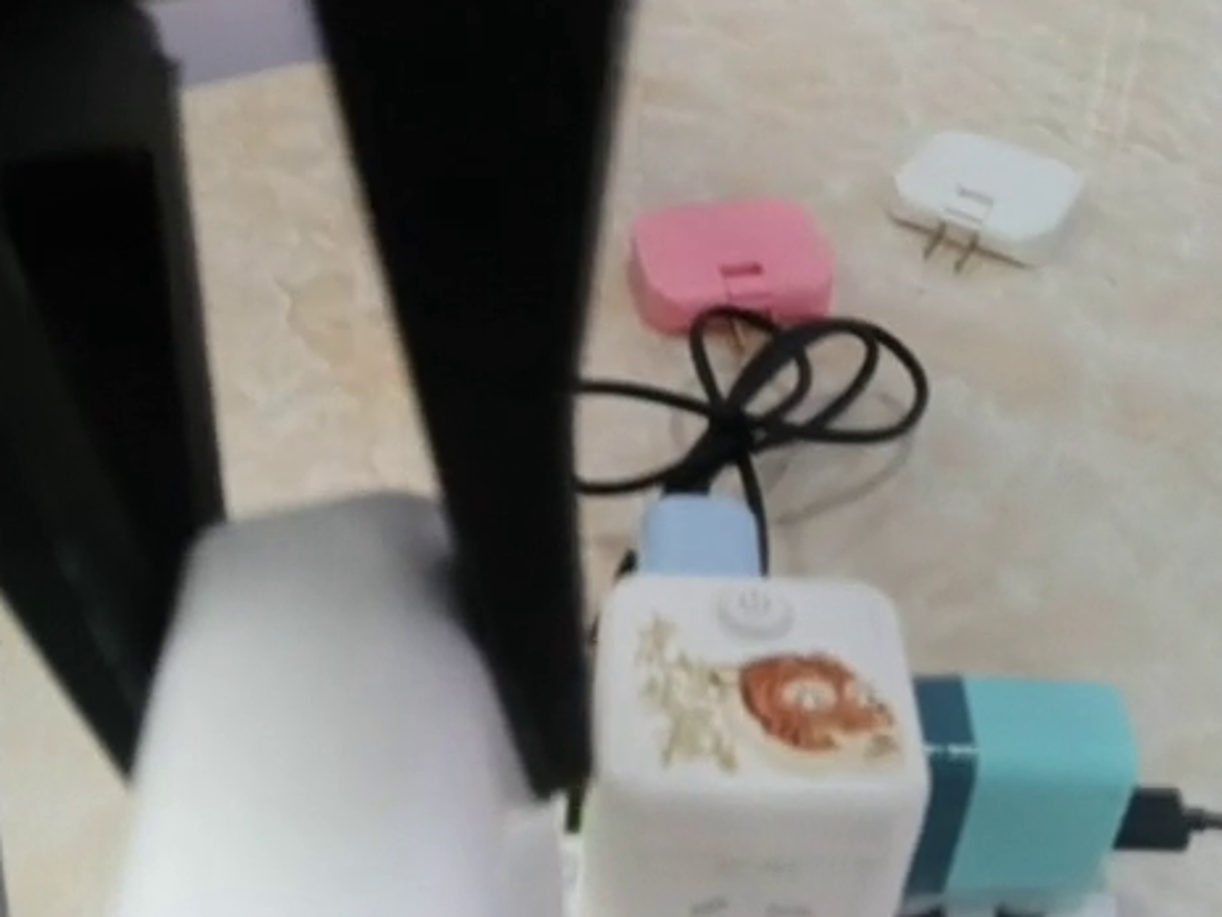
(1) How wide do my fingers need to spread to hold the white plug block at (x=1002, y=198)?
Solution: 63 mm
